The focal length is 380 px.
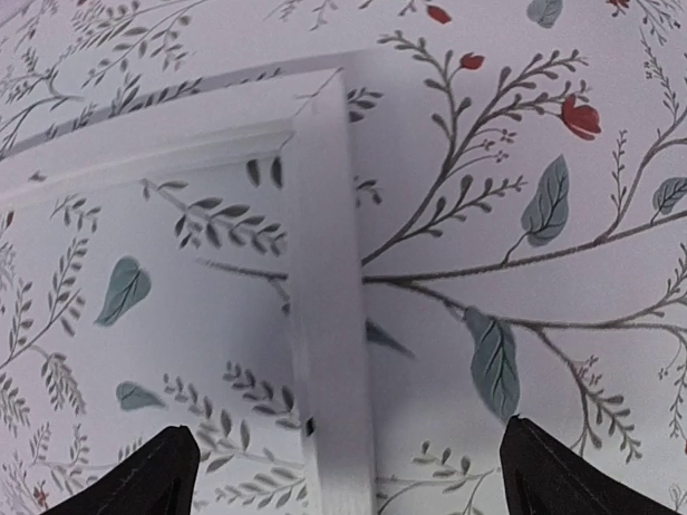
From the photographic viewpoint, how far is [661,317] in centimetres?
9.8

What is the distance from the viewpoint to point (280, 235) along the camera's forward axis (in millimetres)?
116

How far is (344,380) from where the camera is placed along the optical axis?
0.363ft

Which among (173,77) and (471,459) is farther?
(173,77)

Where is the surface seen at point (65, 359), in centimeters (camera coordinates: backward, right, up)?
(-12.4, -11.5, -4.2)

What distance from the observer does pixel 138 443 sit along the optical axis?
0.386ft

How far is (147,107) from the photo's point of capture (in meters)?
0.127

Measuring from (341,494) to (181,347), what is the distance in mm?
72

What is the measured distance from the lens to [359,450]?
108 millimetres

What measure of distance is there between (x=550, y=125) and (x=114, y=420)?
0.190m

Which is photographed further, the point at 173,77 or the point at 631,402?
the point at 173,77

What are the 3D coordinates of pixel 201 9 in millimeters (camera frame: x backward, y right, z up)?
(-129, -60, 104)

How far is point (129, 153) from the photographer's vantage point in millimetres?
126

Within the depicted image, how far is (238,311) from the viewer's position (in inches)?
4.58

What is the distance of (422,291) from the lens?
4.33 inches

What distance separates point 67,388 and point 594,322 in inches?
7.84

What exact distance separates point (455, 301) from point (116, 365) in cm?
12.1

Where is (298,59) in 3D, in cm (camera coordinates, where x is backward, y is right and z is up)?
(-12.1, -1.6, 6.9)

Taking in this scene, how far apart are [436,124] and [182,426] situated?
129mm

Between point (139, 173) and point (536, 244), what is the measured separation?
13.9cm
